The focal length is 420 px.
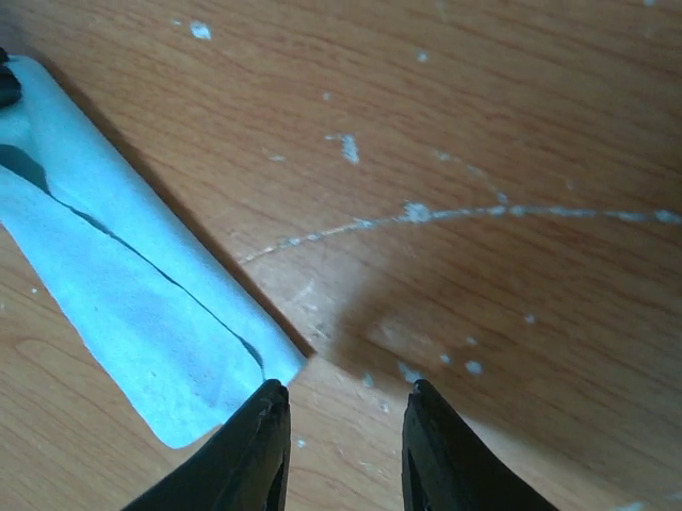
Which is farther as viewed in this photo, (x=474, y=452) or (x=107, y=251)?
(x=107, y=251)

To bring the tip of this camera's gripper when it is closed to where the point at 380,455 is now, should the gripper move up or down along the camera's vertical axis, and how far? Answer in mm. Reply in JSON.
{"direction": "down", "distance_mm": 22}

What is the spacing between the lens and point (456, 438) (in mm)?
67

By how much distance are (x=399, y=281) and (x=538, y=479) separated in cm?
5.7

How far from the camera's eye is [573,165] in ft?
0.264

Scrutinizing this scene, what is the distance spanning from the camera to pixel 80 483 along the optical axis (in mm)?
165

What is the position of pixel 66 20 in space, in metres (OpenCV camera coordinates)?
(-0.077, -0.066, 0.116)

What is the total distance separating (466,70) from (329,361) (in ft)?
0.249

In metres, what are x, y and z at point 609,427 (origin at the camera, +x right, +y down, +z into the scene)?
(0.058, 0.038, 0.089)

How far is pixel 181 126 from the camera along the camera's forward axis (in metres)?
0.110

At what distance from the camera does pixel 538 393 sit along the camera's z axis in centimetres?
9.3

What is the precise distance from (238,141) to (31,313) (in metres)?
0.112

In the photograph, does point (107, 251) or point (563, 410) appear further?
point (107, 251)

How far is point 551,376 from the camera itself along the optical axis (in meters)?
0.091

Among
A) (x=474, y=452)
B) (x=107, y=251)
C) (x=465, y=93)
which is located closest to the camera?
(x=474, y=452)

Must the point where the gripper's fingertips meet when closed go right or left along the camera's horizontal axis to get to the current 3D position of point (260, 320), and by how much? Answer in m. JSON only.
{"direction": "left", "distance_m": 0.023}

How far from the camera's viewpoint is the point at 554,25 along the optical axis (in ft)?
0.251

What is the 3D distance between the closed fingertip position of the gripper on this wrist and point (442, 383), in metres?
0.024

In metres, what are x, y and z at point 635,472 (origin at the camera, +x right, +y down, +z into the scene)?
(0.064, 0.047, 0.089)

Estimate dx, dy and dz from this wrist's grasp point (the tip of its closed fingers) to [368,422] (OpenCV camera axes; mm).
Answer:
(6, 12, 15)

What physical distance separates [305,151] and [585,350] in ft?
0.249

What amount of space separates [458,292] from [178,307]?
8.0 centimetres

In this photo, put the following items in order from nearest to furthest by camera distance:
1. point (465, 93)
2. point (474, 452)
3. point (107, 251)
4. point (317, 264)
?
point (474, 452), point (465, 93), point (317, 264), point (107, 251)

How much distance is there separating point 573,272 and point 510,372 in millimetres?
26

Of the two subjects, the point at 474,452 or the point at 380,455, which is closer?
the point at 474,452

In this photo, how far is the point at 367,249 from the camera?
10.0cm

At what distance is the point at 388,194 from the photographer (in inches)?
3.73
